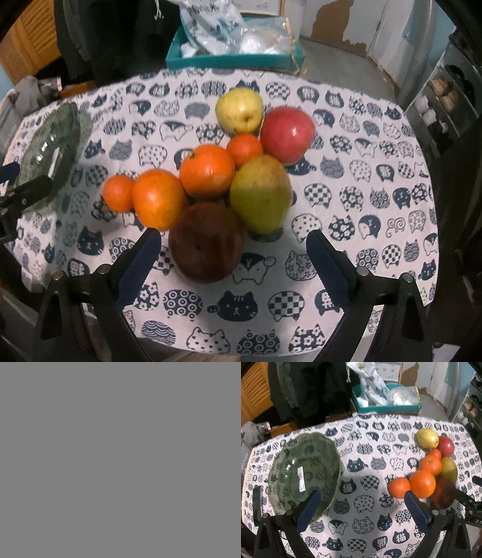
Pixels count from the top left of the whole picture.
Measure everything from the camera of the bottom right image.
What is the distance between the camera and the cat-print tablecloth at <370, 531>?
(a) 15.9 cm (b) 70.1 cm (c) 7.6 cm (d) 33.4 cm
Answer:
a
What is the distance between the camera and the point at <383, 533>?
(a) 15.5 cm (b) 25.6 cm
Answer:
a
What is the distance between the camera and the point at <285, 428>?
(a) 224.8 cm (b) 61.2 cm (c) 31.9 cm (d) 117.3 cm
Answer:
b
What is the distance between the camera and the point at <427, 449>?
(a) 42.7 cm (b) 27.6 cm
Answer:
b
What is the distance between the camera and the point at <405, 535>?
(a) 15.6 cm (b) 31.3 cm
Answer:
a
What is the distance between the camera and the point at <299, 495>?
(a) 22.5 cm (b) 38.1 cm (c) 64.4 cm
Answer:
a
